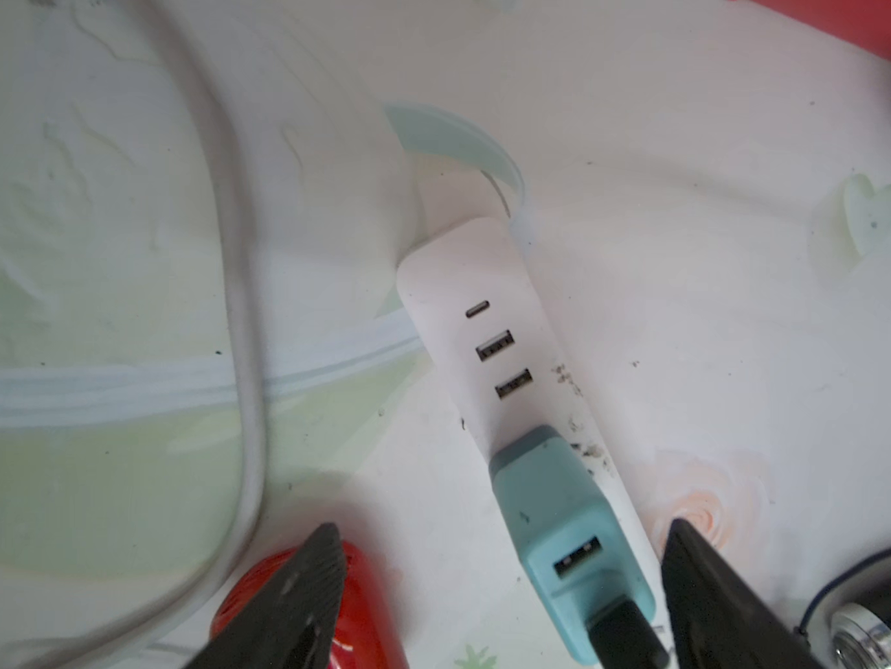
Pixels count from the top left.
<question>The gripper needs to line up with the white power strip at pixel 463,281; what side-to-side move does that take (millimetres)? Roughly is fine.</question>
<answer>The left/right gap between the gripper fingers and the white power strip at pixel 463,281 measures 15 mm to the left.</answer>
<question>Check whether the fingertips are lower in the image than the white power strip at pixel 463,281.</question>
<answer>Yes.</answer>
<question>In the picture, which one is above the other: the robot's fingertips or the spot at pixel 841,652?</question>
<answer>The robot's fingertips appear above the spot at pixel 841,652 in the picture.</answer>
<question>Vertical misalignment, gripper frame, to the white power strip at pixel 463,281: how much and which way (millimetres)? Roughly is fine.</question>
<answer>In the wrist view, the vertical jog that puts the tool tip in line with the white power strip at pixel 463,281 is 28 mm up.</answer>
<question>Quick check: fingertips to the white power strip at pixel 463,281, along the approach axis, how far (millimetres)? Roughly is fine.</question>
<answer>The along-axis distance from the fingertips to the white power strip at pixel 463,281 works out to 71 mm.</answer>
